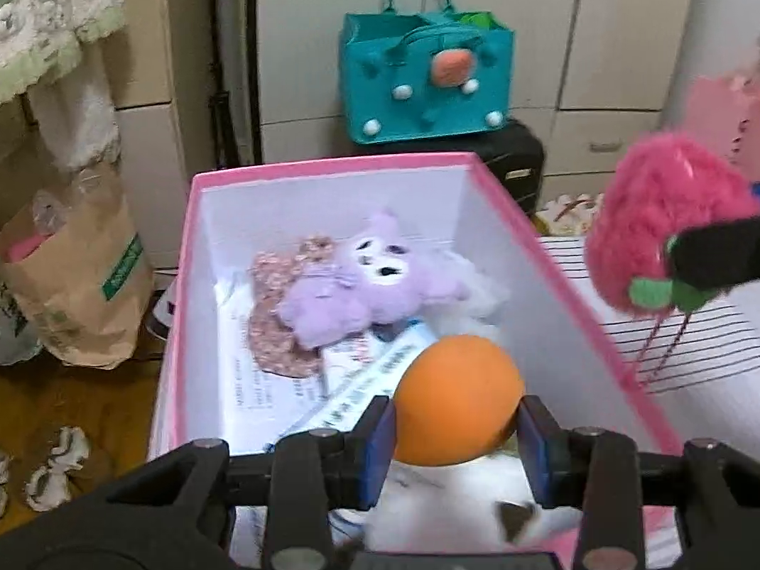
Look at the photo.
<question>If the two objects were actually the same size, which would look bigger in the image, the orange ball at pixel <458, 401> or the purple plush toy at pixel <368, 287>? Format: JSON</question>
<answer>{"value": "the orange ball"}</answer>
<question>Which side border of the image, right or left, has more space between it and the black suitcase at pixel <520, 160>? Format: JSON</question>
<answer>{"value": "left"}</answer>
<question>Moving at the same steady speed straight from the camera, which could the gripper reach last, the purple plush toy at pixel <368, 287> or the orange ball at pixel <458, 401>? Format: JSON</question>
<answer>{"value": "the purple plush toy"}</answer>
